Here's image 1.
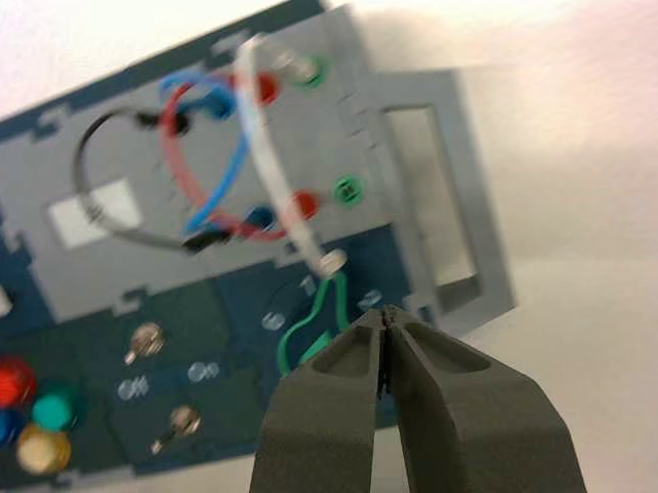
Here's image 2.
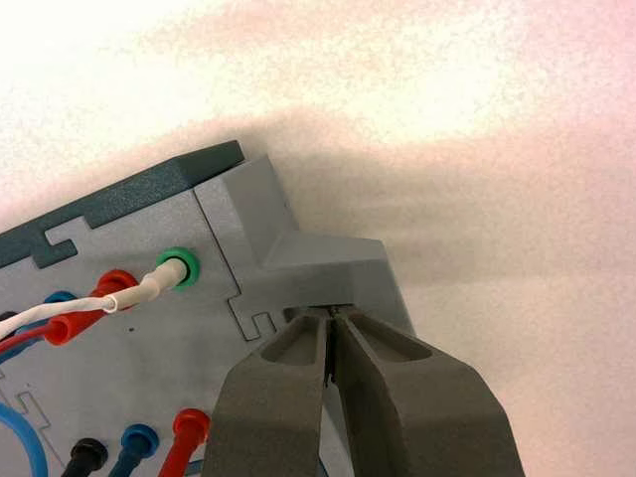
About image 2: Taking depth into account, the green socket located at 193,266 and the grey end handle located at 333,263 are 45 millimetres apart.
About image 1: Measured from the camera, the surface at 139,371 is 263 millimetres away.
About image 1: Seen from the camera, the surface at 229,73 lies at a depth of 210 millimetres.
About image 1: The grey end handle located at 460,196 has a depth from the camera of 206 millimetres.
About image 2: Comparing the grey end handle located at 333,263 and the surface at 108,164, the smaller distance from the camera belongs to the grey end handle located at 333,263.
